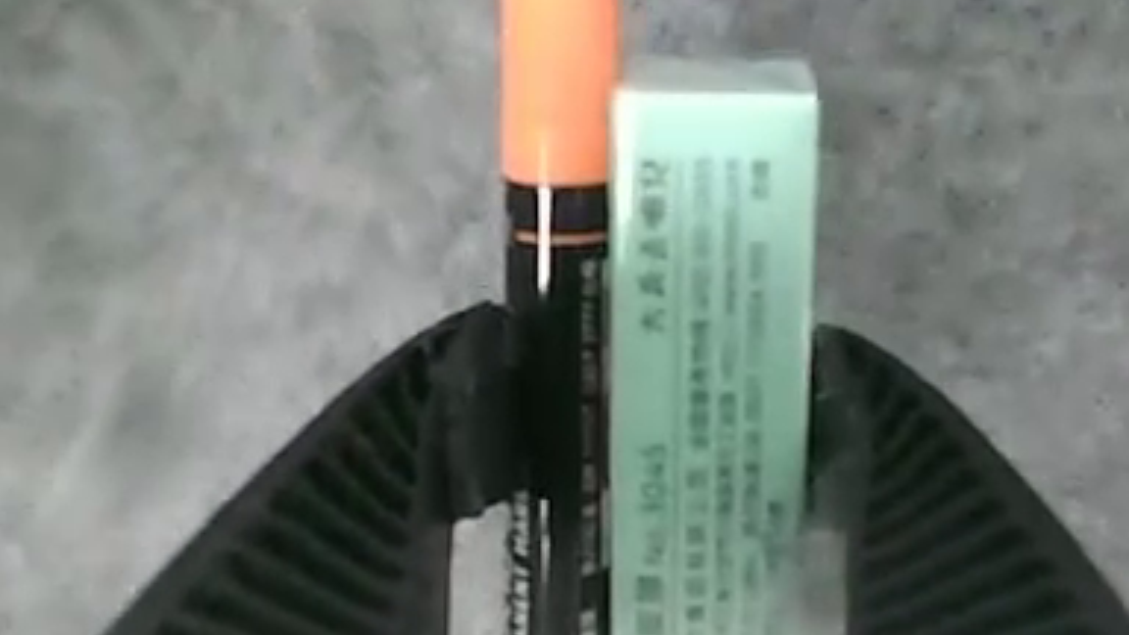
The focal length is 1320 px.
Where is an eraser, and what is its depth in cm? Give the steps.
Position in the image: (715, 321)
Endpoints: (612, 416), (806, 420)
Span in the image = √((806 − 612)² + (420 − 416)²) = 194 px
True span ≈ 1.7 cm
Depth = focal length × true span / span in the image = 1320 × 1.7 / 194 = 11.6 cm
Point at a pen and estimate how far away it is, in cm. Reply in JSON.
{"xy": [563, 1], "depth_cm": 11.3}
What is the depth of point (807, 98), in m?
0.110
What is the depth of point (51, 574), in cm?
16.6
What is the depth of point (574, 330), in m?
0.121
